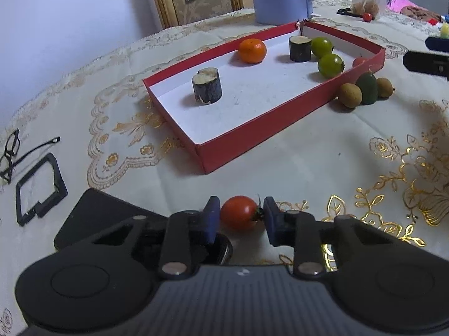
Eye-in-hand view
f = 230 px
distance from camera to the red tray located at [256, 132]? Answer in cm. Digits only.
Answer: 20.7
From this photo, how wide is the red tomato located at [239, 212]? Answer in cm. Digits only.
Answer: 2.4
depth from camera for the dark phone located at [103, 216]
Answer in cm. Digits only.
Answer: 17.1
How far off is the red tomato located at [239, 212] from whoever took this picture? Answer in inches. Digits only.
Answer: 5.6
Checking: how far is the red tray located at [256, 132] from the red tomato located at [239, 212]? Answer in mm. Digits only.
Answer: 86
